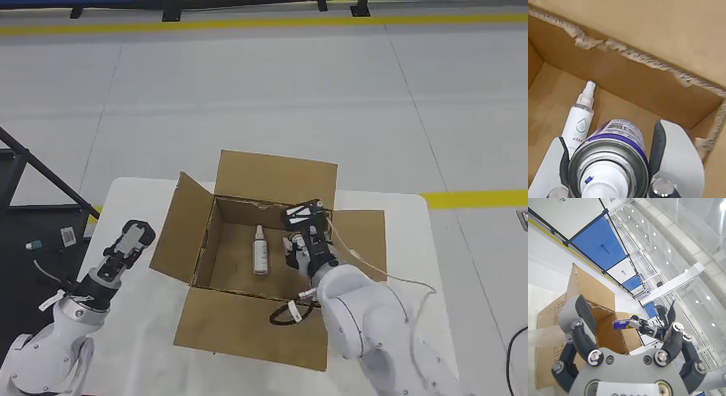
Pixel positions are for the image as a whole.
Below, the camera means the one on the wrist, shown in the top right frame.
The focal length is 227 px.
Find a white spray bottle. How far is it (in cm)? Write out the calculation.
Pixel: (580, 116)
Edges: (568, 115), (591, 123)
Apparent size = sqrt((591 - 568)**2 + (123 - 115)**2) = 24 px
Real size ~ 3.8 cm
Depth = focal length * real size / apparent size = 227 * 3.8 / 24 = 35.9 cm
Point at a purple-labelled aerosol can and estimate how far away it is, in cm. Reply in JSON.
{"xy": [610, 171], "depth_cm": 9.8}
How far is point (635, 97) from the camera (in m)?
0.360
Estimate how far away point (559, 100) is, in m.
0.403
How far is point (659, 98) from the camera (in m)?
0.315
